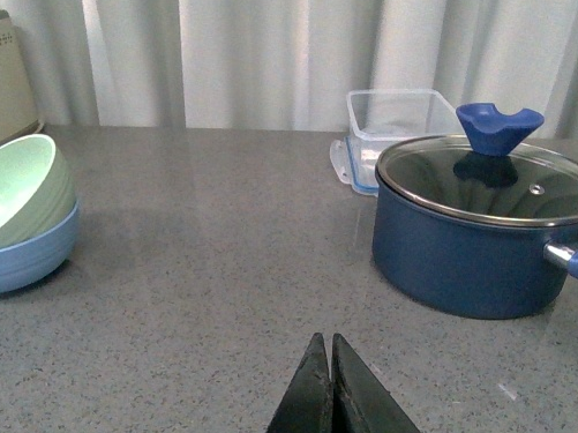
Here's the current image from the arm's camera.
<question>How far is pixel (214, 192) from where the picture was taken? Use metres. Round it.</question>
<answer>Around 0.55 metres.</answer>
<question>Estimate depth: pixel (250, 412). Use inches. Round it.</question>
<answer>Around 11 inches.</answer>
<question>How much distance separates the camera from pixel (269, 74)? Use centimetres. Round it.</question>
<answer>Around 75 centimetres.</answer>
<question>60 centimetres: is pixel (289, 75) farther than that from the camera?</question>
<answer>Yes.</answer>
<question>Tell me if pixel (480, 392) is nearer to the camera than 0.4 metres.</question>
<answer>Yes.</answer>
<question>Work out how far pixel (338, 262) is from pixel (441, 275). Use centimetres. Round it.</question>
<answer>Around 10 centimetres.</answer>
